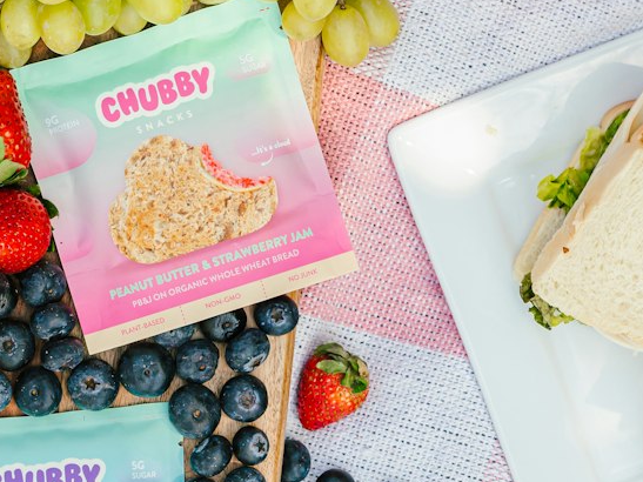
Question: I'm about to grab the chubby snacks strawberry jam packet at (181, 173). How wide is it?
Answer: 4.5in

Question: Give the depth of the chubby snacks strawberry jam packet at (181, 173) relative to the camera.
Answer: 24.9in

